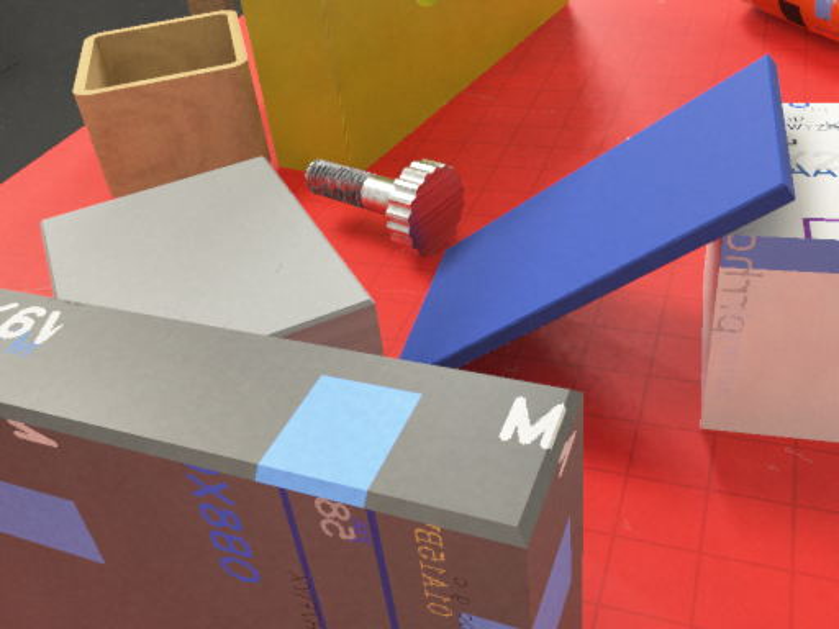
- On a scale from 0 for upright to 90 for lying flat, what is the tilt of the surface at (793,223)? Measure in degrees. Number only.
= 90
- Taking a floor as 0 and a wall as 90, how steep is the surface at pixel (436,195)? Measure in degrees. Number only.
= 90
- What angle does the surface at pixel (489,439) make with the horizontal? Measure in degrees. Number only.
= 0
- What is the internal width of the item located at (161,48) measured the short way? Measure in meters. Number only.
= 0.054
